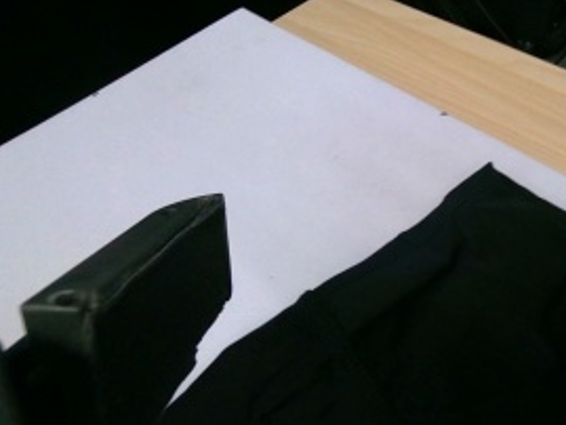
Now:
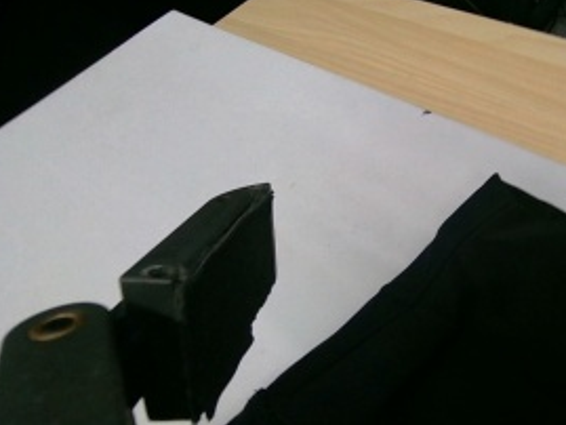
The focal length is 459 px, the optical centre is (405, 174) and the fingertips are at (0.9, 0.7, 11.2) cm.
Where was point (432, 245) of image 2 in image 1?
[439, 208]
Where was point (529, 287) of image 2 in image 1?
[504, 242]
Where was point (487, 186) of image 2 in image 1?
[482, 170]
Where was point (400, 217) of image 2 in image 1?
[417, 188]
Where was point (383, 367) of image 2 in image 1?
[396, 283]
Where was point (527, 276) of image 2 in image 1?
[503, 235]
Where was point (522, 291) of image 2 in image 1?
[499, 244]
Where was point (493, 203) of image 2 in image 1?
[485, 182]
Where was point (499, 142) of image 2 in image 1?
[497, 142]
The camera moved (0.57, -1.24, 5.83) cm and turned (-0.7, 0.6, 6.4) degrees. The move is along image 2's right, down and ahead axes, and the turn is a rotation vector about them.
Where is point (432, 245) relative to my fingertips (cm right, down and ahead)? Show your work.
In image 1: (439, 208)
Lens distortion: small
Without the rotation = (439, 208) rotated by (0.7, -0.6, -6.4) degrees = (437, 199)
Disparity in y = 199 − 245 = -46 px
Pixels from centre = 199 − 174 = 25 px
Depth = (focal length × move down − pixels from centre × move ahead) / disparity = (459 × (-1.24) − 25 × 5.83) / (-46) = (-569.16 − 145.75) / (-46) = -714.91 / (-46) = 15.5 cm
Right of the camera = (x − centre x) × depth / focal length = (432 − 405) × 15.5 / 459 = 0.9 cm
Down from the camera = (y − centre y) × depth / focal length = (245 − 174) × 15.5 / 459 = 2.4 cm
Offset = (right, down, depth) − fingertips = (0.9, 2.4, 15.5) − (0.9, 0.7, 11.2) = (0.0, 1.7, 4.3) cm
Between the fingers? no
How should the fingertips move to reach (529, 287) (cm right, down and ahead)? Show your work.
In image 1: (504, 242)
Lens distortion: small
Without the rotation = (504, 242) rotated by (0.7, -0.6, -6.4) degrees = (505, 225)
Disparity in y = 225 − 287 = -62 px
Pixels from centre = 225 − 174 = 51 px
Depth = (focal length × move down − pixels from centre × move ahead) / disparity = (459 × (-1.24) − 51 × 5.83) / (-62) = (-569.16 − 297.33) / (-62) = -866.49 / (-62) = 14.0 cm
Right of the camera = (x − centre x) × depth / focal length = (529 − 405) × 14.0 / 459 = 3.8 cm
Down from the camera = (y − centre y) × depth / focal length = (287 − 174) × 14.0 / 459 = 3.4 cm
Offset = (right, down, depth) − fingertips = (3.8, 3.4, 14.0) − (0.9, 0.7, 11.2) = (2.9, 2.7, 2.8) cm
Between the fingers? no
